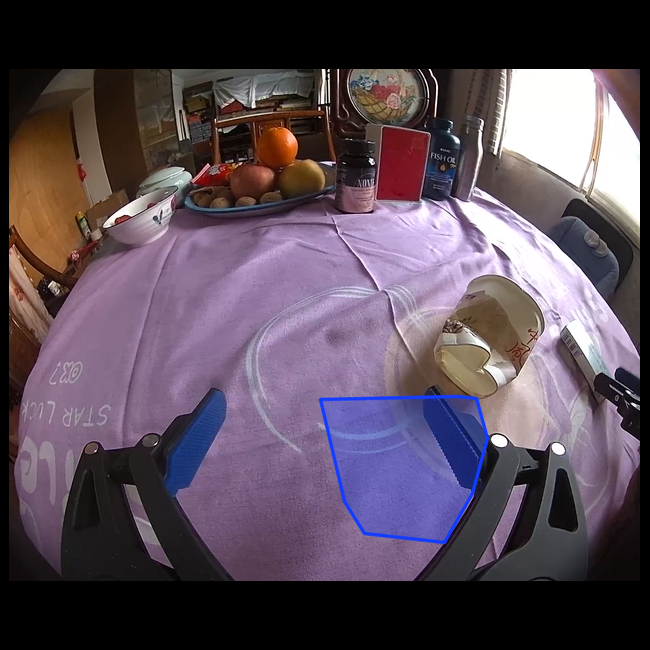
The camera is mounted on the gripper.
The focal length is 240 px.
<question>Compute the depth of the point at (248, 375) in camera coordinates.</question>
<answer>The depth is 0.161m.</answer>
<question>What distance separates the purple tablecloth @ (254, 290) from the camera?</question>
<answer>0.221m from the camera.</answer>
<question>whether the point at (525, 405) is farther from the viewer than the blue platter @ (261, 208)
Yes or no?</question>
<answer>no</answer>
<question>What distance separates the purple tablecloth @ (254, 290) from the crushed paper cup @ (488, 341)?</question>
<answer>It's about 0.205m.</answer>
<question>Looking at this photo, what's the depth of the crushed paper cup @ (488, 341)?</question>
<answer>Estimated at 0.149m.</answer>
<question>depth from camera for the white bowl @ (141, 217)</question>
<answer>It's 0.262m away.</answer>
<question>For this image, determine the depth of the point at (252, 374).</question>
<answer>Its depth is about 0.161m.</answer>
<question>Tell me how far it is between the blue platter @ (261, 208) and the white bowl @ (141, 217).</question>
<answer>approx 0.192m</answer>
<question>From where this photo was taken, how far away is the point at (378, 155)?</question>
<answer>It's 0.326m away.</answer>
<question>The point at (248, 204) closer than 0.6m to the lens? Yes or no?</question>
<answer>yes</answer>
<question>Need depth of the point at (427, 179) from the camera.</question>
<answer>About 0.391m.</answer>
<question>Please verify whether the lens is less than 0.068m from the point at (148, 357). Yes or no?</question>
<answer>no</answer>
